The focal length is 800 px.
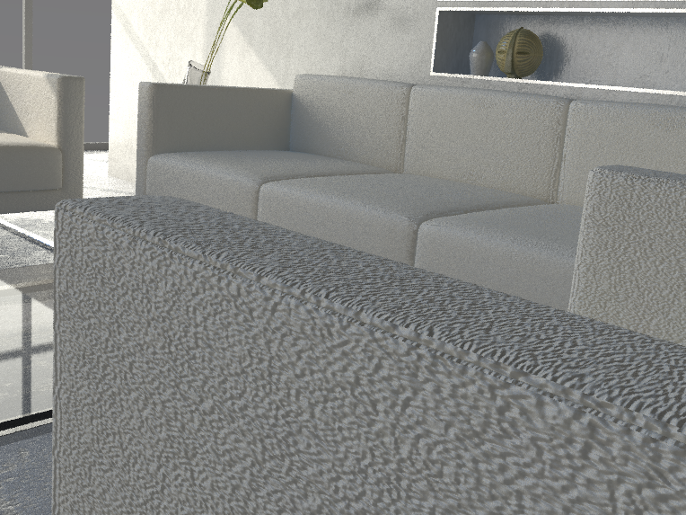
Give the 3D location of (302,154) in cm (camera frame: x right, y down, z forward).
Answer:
(-14, -36, 278)

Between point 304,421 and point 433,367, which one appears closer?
point 433,367

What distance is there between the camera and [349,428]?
32 cm

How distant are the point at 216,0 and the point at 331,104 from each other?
113 cm

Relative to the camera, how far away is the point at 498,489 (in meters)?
0.27

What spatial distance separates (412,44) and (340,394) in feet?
8.64

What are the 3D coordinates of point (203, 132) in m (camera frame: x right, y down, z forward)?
(-0.48, -0.43, 2.70)

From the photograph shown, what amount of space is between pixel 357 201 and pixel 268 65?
1.61m

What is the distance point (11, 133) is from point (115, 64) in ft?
5.33

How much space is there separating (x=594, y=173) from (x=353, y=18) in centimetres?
222

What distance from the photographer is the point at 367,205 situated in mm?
1922

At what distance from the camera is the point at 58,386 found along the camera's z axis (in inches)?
19.7

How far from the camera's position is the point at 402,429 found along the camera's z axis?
0.30 meters

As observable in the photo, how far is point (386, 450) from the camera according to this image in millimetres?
306

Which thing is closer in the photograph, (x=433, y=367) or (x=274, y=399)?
(x=433, y=367)

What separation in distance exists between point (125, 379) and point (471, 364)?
235 mm

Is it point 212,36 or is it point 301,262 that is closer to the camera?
point 301,262

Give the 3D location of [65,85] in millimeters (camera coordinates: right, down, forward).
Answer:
(-899, -554, 2552)

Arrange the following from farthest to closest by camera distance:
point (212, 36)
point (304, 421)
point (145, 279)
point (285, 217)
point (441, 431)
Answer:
point (212, 36) > point (285, 217) > point (145, 279) > point (304, 421) > point (441, 431)

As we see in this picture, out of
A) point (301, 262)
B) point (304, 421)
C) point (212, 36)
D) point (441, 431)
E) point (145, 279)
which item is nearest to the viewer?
point (441, 431)

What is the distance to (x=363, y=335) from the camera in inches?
12.1

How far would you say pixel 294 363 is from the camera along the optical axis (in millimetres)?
338

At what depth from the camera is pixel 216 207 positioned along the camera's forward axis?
91.4 inches
